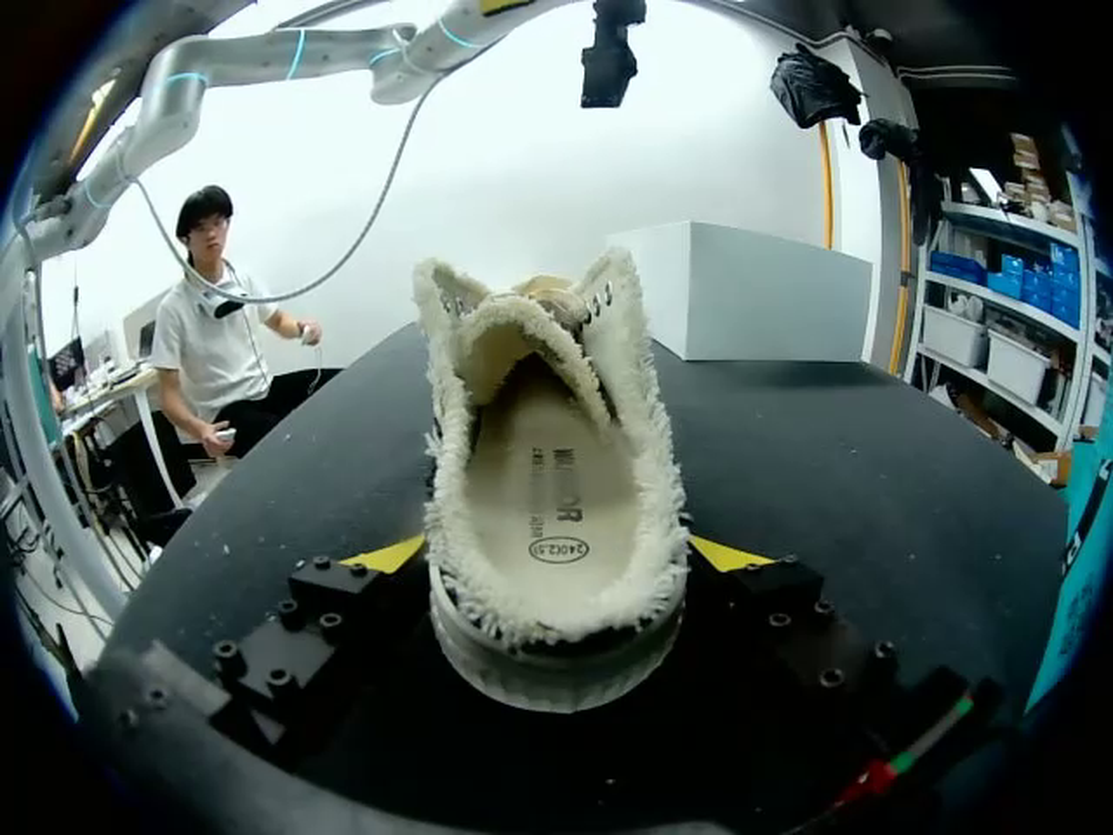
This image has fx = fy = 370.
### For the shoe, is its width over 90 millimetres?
No

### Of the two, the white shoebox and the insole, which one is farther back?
The white shoebox

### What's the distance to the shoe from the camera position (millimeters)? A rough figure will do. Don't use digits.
One hundred four millimetres

